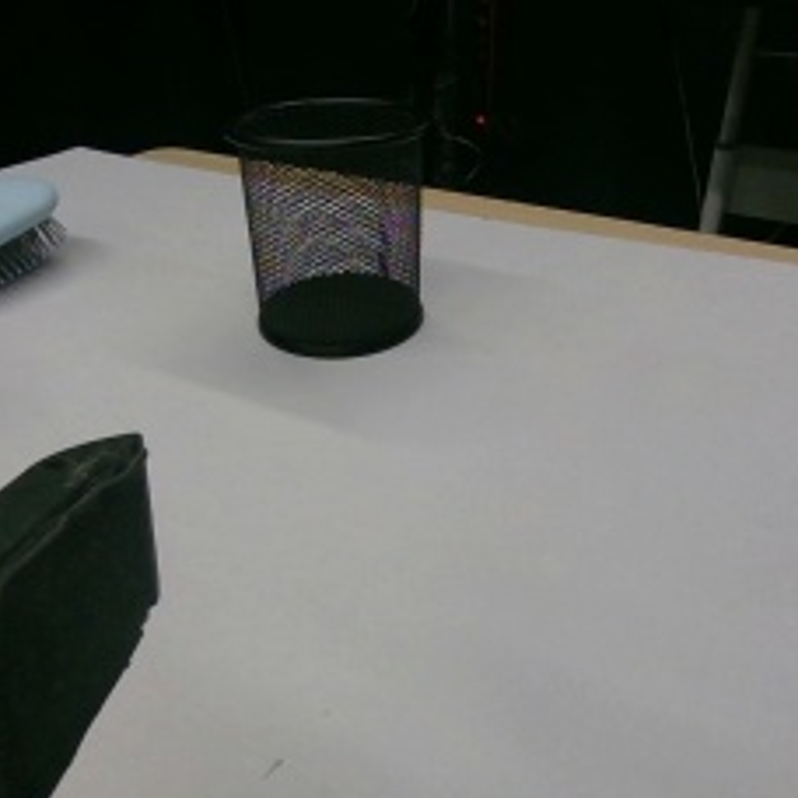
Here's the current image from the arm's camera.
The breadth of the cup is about 7 centimetres.
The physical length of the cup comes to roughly 12 centimetres.
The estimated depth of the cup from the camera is 30 centimetres.
